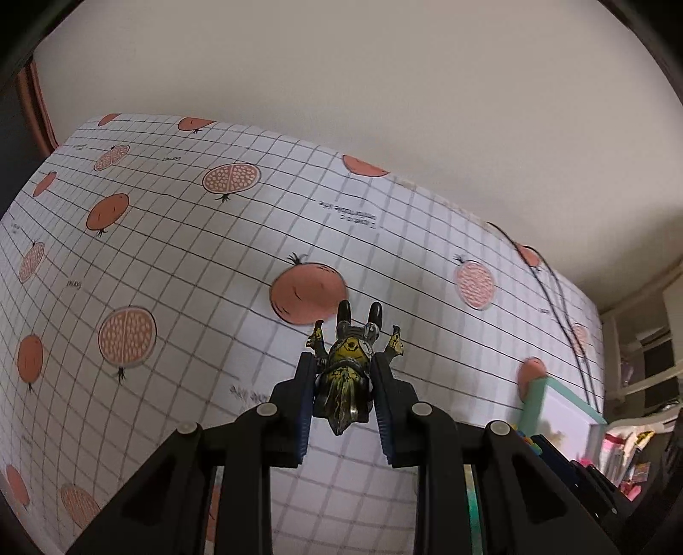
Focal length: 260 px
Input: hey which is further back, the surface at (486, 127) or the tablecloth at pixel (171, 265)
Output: the surface at (486, 127)
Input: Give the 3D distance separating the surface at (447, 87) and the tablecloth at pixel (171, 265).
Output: approximately 382 millimeters
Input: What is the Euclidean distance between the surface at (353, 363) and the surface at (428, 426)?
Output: approximately 49 millimeters
